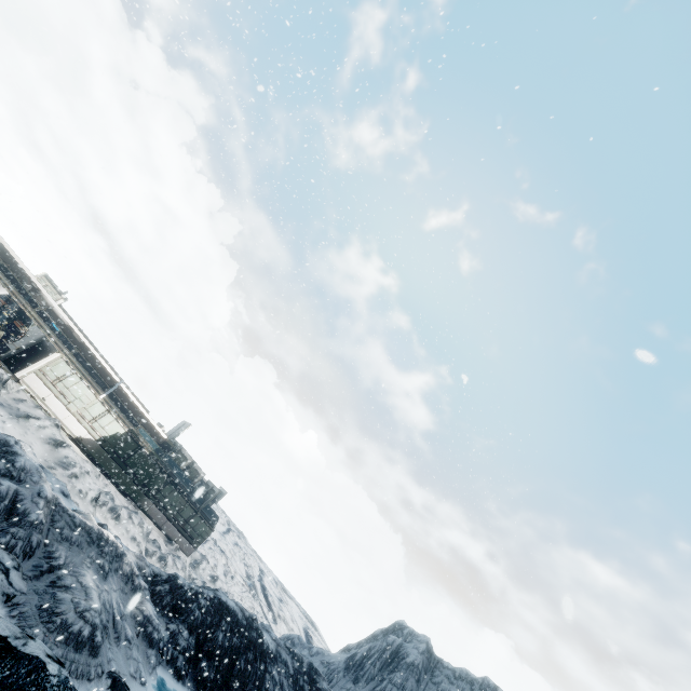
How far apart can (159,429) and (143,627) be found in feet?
63.4

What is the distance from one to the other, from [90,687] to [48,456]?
48.5 ft

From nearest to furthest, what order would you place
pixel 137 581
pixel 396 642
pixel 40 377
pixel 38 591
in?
1. pixel 38 591
2. pixel 137 581
3. pixel 40 377
4. pixel 396 642

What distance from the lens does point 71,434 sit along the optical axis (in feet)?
79.0

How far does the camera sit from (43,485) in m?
11.8

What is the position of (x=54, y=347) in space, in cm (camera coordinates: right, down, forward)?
(-2016, 11, 2394)

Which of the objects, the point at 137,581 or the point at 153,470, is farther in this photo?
the point at 153,470

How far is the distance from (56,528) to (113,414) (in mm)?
16470

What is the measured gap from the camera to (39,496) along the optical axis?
1115 cm

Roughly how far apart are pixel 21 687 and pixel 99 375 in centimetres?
2557

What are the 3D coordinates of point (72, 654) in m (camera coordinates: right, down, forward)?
(-7.01, 7.95, 8.88)

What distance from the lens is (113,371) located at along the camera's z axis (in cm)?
3133

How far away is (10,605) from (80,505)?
1241 cm

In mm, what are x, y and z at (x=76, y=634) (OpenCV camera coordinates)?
(-7115, 7628, 9125)

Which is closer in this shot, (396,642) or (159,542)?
(159,542)

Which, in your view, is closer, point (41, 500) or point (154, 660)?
point (41, 500)

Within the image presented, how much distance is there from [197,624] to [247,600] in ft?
81.1

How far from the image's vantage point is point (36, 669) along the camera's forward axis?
19.5 feet

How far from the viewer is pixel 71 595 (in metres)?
9.99

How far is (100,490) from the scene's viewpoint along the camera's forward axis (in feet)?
69.4

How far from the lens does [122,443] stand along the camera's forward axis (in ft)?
84.7

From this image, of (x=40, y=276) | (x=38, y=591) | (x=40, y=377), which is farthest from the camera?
(x=40, y=276)

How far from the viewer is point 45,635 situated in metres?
8.59
